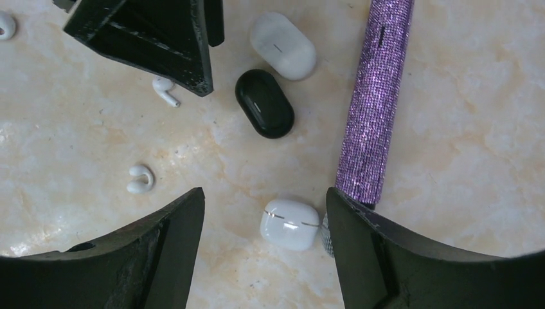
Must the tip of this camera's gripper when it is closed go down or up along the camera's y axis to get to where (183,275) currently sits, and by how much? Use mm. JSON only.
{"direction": "down", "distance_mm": 28}

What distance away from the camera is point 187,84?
18.8cm

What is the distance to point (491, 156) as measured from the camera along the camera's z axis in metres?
0.273

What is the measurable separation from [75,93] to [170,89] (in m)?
0.093

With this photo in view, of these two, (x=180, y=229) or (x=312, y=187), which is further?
(x=312, y=187)

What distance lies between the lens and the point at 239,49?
0.266m

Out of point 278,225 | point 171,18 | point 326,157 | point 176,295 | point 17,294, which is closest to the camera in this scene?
point 17,294

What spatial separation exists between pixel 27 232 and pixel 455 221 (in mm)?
430

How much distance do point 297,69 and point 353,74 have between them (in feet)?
0.198

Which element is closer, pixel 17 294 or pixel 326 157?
pixel 17 294

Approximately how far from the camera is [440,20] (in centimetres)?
26.5

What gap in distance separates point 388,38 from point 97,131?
0.280m

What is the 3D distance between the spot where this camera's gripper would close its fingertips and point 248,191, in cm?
12.8

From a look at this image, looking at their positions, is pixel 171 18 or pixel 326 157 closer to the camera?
pixel 171 18

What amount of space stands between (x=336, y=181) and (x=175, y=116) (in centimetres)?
16.5

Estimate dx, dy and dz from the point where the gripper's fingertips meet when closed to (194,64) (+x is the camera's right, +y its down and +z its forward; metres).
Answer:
(-0.044, -0.077, 0.022)

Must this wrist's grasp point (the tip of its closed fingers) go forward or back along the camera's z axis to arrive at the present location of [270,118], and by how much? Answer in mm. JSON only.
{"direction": "forward", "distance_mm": 100}

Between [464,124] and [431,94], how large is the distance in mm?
45

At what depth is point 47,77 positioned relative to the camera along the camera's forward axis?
0.874ft

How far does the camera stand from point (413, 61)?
0.877ft

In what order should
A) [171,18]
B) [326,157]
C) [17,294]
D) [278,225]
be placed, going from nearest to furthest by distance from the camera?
[17,294]
[171,18]
[278,225]
[326,157]

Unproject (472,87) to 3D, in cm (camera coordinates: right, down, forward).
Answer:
(19.5, -6.8, 26.9)

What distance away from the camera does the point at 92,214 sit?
27.5 centimetres

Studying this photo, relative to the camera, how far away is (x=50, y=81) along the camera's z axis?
267mm

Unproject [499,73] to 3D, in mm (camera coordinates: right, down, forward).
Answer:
(222, -81, 268)

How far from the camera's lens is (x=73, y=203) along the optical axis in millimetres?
274

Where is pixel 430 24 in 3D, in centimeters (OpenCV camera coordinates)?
(15.3, -12.7, 26.5)
